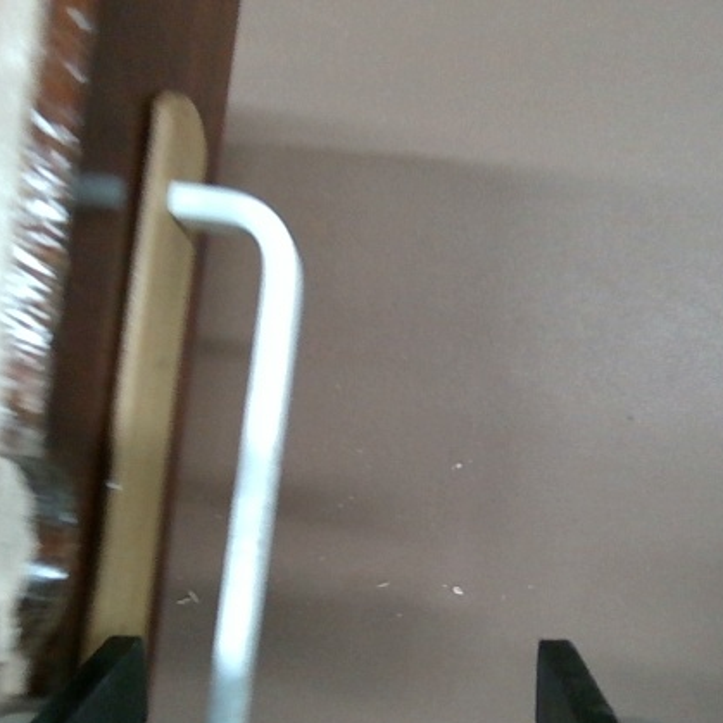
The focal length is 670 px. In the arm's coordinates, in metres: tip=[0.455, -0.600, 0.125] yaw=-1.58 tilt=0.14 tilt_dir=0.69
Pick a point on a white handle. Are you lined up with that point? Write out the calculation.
White handle: pixel (263, 432)
Spot straight below the gripper: (386, 568)
Offset right in the image ≈ -0.014 m
Offset up in the image ≈ 0.059 m
Image right, in the arm's axes = (cos(yaw), sin(yaw)) = (cos(-1.58), sin(-1.58)) = (-0.009, -1.000)
Image up, in the arm's axes = (-sin(yaw), cos(yaw)) = (1.000, -0.009)
Move = offset right × image right + offset up × image up = -0.014 × (-0.009, -1.000) + 0.059 × (1.000, -0.009) = (0.059, 0.013) m
New position = tip + move = (0.455, -0.600) + (0.059, 0.013) = (0.514, -0.587) m
Length of the move = √(0.059² + 0.013²) = 0.060 m
Lined up (within 0.02 m)? 0.060 ≥ 0.02, so no
